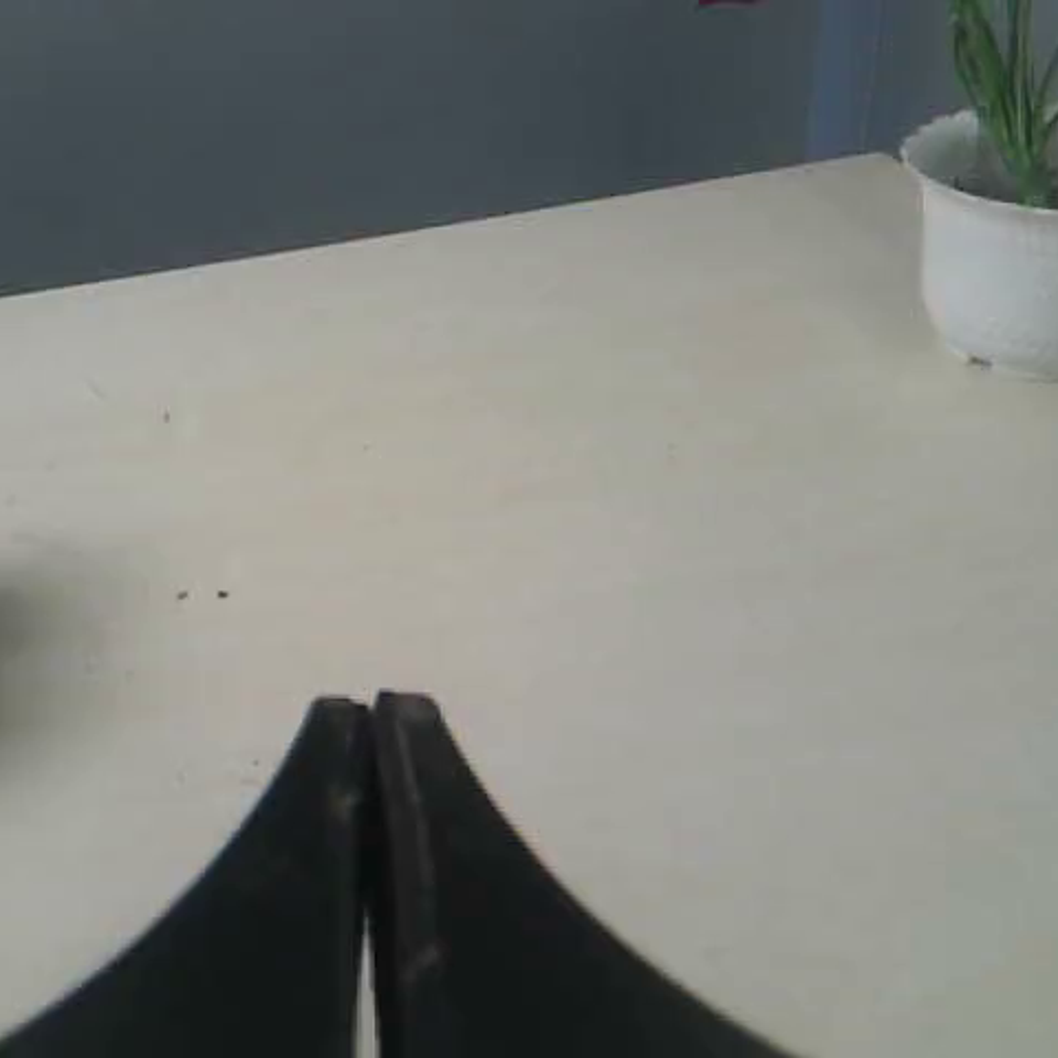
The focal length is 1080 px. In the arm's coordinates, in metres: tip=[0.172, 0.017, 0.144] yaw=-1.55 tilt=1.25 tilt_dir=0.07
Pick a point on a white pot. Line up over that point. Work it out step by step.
White pot: at (1003, 265)
Where the gripper would land: below the picture
Gap right in the picture ≈ 0.230 m
Gap up in the picture ≈ 0.312 m
Picture right, in the arm's axes = (cos(yaw), sin(yaw)) = (cos(-1.55), sin(-1.55)) = (0.021, -1.000)
Picture up, in the arm's axes = (-sin(yaw), cos(yaw)) = (1.000, 0.021)
Move = gap right × picture right + gap up × picture up = 0.230 × (0.021, -1.000) + 0.312 × (1.000, 0.021) = (0.317, -0.223) m
Goal = tip + move = (0.172, 0.017) + (0.317, -0.223) = (0.489, -0.206) m
Length of the move = √(0.317² + (-0.223)²) = 0.388 m
Already lined up (within 0.02 m)? 0.388 ≥ 0.02, so no
